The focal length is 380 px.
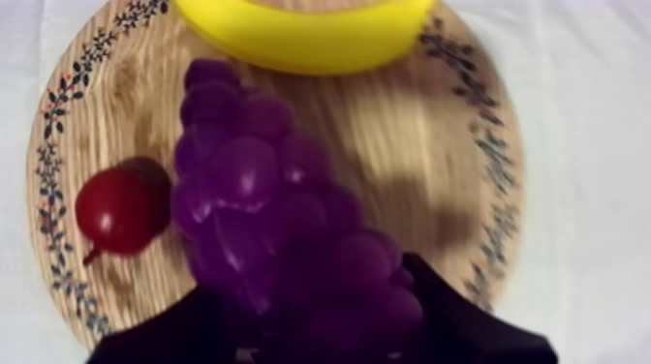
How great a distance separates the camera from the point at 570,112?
0.706 feet

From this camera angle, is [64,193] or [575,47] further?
[575,47]

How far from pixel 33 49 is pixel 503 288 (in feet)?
1.104

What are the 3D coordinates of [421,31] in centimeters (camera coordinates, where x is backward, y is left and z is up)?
(-19.5, -4.8, 8.5)

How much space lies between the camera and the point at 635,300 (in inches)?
9.24

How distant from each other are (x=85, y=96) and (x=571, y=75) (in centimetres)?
30.9

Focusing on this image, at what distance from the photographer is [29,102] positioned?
0.589 feet

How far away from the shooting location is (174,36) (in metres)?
0.185

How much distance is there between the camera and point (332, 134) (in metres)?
0.200

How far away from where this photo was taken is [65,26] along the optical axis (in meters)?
0.179

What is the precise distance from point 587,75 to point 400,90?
14.6 cm

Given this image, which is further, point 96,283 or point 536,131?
point 536,131

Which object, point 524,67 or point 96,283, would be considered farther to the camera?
point 524,67

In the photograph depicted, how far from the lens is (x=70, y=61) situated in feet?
0.575

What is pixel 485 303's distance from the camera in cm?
20.4

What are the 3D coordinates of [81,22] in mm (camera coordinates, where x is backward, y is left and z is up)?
(-181, 159, 101)

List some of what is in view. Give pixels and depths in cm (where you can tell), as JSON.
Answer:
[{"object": "banana", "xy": [305, 30], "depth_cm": 16.4}, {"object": "grapes", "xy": [265, 213]}, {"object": "board", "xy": [417, 126], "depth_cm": 20.1}]

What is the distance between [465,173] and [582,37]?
0.145 metres
